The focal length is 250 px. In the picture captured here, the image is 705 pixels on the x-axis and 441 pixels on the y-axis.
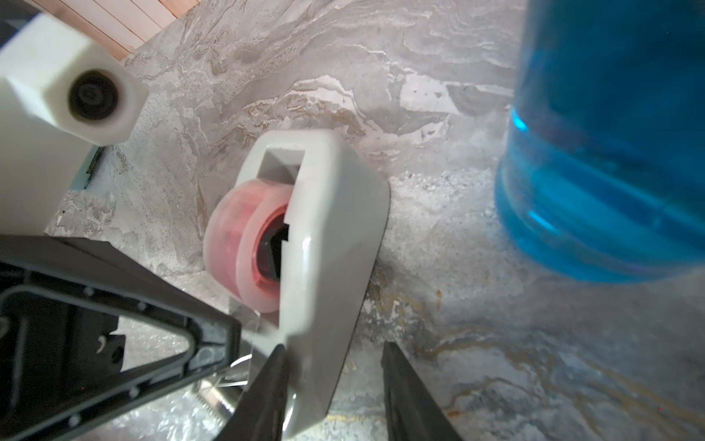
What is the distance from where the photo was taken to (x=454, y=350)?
0.315ft

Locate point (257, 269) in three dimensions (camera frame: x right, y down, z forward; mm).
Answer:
(-29, 17, 87)

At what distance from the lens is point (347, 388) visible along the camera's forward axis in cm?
11.3

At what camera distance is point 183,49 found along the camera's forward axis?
33.2 cm

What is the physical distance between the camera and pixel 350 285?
0.10 m

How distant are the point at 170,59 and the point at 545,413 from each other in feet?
1.60

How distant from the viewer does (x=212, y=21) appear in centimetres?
30.6

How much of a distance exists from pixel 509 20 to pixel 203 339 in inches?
7.31

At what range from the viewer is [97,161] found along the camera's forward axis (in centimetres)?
39.8

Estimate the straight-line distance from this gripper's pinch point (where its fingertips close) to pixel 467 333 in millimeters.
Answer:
50

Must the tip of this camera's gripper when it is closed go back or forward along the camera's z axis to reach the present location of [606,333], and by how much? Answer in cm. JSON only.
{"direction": "back", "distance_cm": 1.8}

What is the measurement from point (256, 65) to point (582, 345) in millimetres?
273

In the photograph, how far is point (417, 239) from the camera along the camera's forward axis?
114 millimetres

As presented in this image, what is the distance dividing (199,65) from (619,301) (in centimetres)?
38.3

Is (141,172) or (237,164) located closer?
(237,164)

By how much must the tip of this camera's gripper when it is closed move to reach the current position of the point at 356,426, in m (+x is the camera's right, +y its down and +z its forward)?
(0.007, 0.033, 0.011)

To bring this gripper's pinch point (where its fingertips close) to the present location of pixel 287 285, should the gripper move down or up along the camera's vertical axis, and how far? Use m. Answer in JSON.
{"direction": "up", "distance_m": 0.028}

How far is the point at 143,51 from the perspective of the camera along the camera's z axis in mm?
434

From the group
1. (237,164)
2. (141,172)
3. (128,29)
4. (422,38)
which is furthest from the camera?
(128,29)

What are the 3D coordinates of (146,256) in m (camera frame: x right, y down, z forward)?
(-0.185, 0.035, 0.238)

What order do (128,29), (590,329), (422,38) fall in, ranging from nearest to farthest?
(590,329)
(422,38)
(128,29)

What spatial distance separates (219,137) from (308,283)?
0.20 meters

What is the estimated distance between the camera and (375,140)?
0.14 m

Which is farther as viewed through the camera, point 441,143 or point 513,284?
point 441,143

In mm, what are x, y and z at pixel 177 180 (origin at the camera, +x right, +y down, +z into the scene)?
(-160, -34, 246)

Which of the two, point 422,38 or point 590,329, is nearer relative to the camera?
point 590,329

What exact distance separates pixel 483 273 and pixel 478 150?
51 mm
